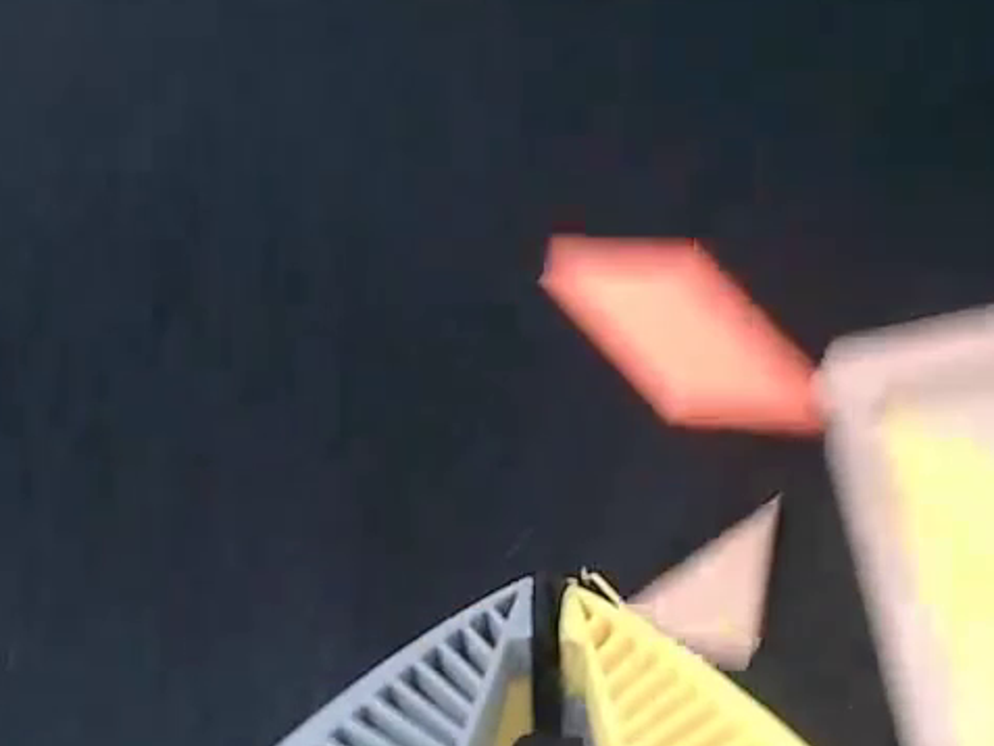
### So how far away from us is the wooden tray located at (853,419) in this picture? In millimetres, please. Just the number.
206

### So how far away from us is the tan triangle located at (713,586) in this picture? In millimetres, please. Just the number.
204

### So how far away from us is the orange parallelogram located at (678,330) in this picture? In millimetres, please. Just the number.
213

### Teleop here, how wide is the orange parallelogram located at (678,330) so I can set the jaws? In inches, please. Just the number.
1.3

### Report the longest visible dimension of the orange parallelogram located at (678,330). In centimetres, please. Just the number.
6.3

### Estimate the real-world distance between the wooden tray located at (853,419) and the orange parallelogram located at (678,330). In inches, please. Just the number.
1.7

